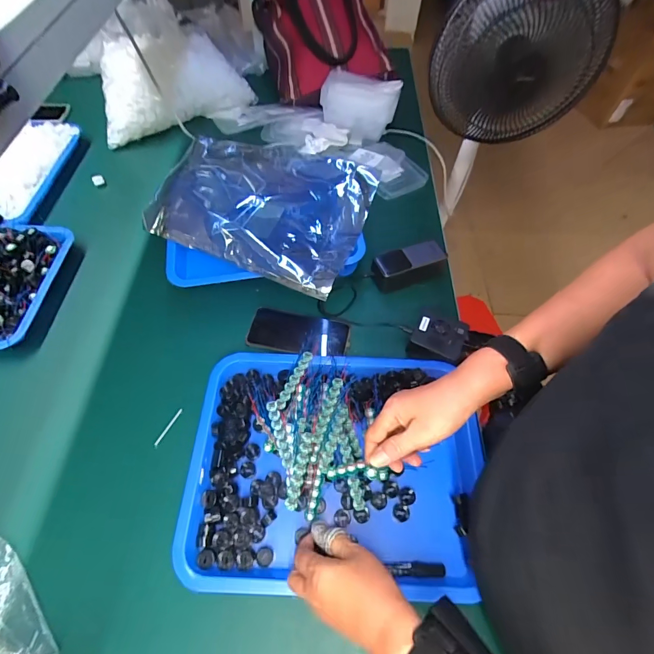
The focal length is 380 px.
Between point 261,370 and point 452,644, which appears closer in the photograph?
point 452,644

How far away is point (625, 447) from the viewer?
0.20 metres

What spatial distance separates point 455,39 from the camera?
669 millimetres

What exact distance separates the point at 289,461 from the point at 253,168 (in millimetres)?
513

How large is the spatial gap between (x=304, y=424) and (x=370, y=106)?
0.69 metres

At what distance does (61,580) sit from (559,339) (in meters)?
0.68

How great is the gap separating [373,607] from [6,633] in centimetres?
42.0

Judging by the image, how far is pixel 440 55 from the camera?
68.0 centimetres

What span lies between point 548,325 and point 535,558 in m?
0.20

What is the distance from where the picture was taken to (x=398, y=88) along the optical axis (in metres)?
0.80

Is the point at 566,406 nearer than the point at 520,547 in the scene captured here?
Yes

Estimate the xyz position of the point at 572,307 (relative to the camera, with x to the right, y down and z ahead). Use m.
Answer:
(0.232, -0.019, 0.357)

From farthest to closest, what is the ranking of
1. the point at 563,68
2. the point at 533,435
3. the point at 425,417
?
the point at 563,68 → the point at 425,417 → the point at 533,435

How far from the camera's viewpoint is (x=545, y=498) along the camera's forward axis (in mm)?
258

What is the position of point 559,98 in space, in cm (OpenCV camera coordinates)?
(43.2, -42.5, 70.1)

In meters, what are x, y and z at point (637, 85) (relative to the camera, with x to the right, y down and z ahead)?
(1.552, -1.210, 1.890)

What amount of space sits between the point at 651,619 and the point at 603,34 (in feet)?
2.84

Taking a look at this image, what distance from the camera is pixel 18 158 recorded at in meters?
0.79

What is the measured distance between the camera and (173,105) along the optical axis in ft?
2.68

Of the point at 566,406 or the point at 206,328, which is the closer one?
the point at 566,406

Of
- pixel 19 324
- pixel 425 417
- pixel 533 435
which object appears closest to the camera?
pixel 533 435

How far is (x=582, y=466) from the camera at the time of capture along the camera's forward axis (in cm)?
22.1

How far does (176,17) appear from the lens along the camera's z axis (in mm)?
857
